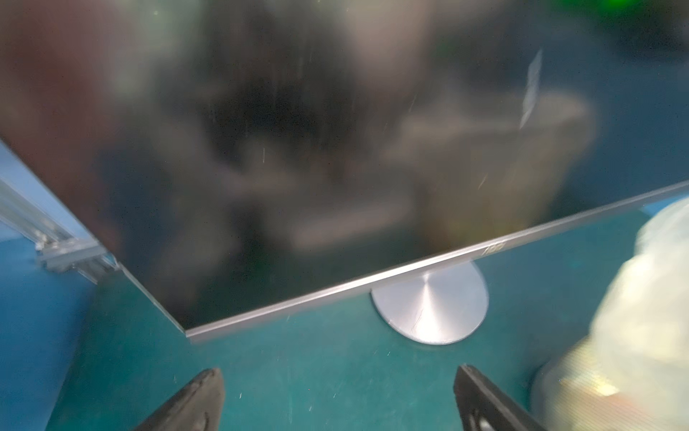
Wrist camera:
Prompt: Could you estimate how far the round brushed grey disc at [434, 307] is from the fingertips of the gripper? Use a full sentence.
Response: Measured from the fingertips, the round brushed grey disc at [434, 307] is 338 millimetres away.

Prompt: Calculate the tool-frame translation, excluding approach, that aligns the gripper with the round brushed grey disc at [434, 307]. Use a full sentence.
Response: The alignment correction needed for the round brushed grey disc at [434, 307] in the gripper's own frame is 152 millimetres to the right and 194 millimetres down.

